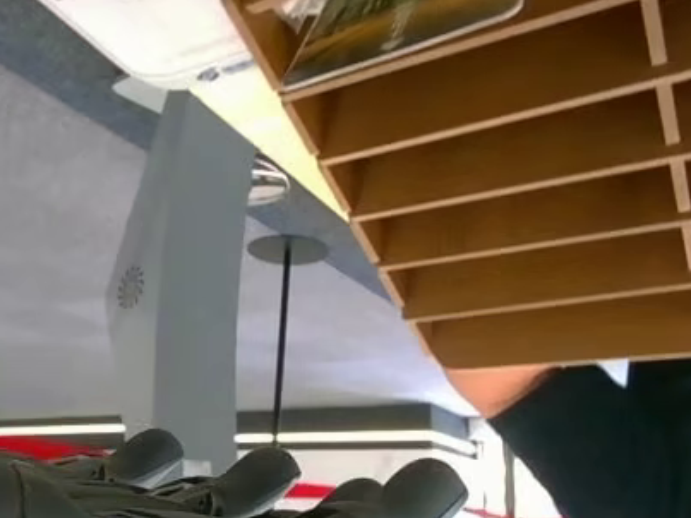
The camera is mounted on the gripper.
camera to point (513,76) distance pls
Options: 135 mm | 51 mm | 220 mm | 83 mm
220 mm
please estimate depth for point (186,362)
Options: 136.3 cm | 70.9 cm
136.3 cm
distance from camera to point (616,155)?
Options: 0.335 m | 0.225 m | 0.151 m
0.225 m
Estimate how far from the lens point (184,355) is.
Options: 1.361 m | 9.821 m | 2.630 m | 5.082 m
1.361 m
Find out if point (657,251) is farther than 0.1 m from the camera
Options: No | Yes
Yes
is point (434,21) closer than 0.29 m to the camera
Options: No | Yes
Yes
